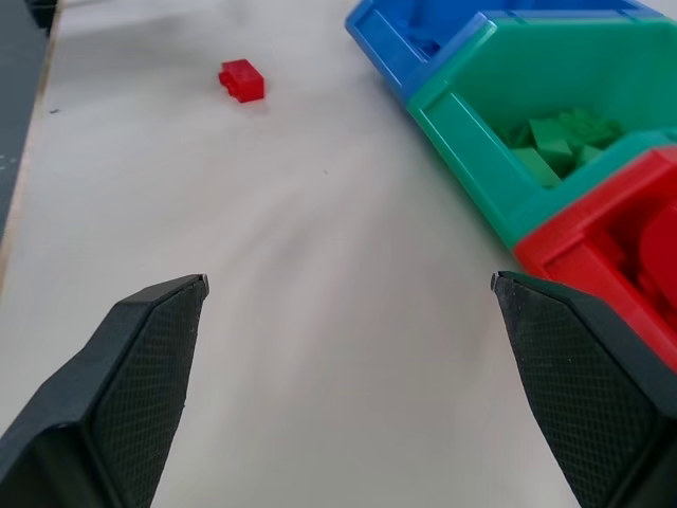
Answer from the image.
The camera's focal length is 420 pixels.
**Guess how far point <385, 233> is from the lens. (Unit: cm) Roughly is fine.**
Approximately 23 centimetres.

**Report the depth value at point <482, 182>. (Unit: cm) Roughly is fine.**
That's 22 centimetres.

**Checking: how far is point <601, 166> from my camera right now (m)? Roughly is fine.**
0.18 metres or so.

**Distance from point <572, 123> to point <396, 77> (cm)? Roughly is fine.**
approx 12 centimetres

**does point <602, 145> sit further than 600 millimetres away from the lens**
no

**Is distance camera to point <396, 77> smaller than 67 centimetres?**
yes

